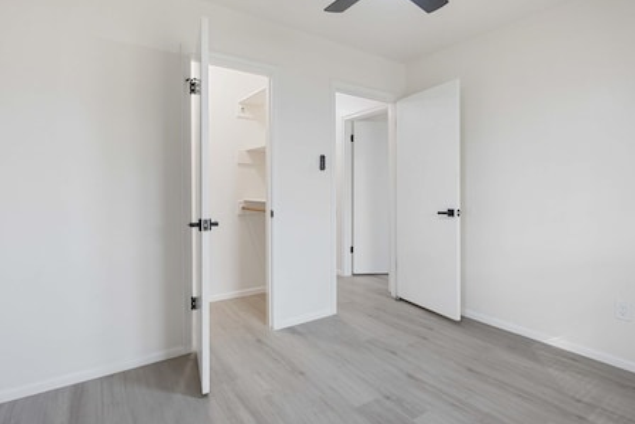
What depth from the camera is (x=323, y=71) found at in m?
2.98

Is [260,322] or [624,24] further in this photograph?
[260,322]

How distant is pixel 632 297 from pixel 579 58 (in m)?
1.60

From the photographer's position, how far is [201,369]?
1.95 m

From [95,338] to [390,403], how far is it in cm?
175

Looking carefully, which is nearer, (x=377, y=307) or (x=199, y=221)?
(x=199, y=221)

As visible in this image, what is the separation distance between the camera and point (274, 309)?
2830 millimetres

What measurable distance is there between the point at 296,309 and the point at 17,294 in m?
1.76

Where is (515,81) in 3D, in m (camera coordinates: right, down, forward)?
(1.57, -1.04, 2.59)

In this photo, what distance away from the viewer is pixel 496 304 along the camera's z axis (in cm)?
281

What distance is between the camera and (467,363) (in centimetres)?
223

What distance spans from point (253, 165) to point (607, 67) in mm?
3139

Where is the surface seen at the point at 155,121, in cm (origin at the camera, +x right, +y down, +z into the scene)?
(-104, -60, 229)

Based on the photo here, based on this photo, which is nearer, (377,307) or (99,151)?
(99,151)

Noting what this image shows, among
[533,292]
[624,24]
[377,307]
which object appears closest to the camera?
[624,24]

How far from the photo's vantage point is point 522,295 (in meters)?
2.63

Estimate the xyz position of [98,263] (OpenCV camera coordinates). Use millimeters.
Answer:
(-1294, 296, 2179)

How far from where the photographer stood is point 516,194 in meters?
2.64

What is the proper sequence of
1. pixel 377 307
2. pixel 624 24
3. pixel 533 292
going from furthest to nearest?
pixel 377 307
pixel 533 292
pixel 624 24

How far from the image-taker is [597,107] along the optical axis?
215 centimetres

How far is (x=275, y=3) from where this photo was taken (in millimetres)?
2424

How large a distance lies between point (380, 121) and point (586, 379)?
3494mm

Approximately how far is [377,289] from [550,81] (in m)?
2.60
